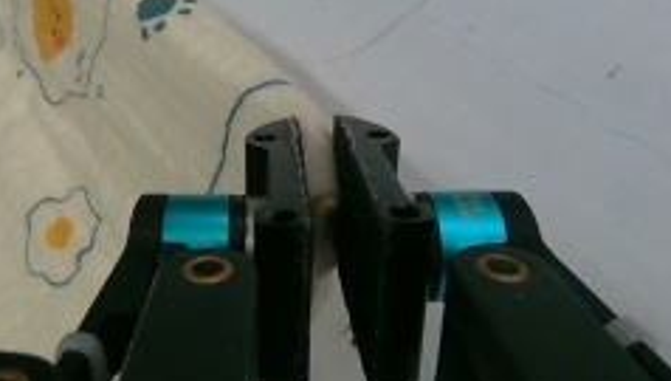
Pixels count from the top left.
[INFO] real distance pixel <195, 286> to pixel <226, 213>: 1.9 cm
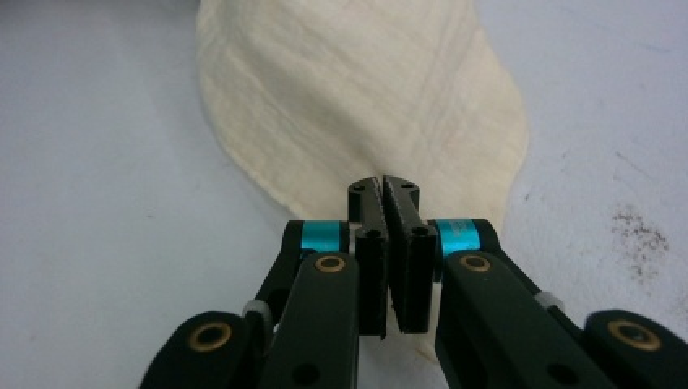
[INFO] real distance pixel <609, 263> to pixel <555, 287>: 2.1 cm
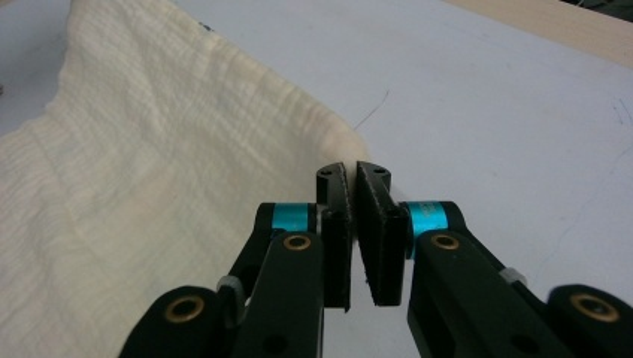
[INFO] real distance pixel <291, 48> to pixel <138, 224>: 18.0 cm
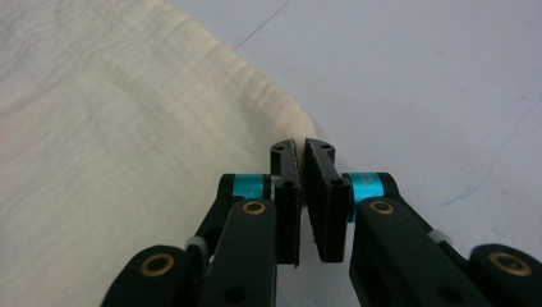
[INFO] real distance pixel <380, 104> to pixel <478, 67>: 5.0 cm
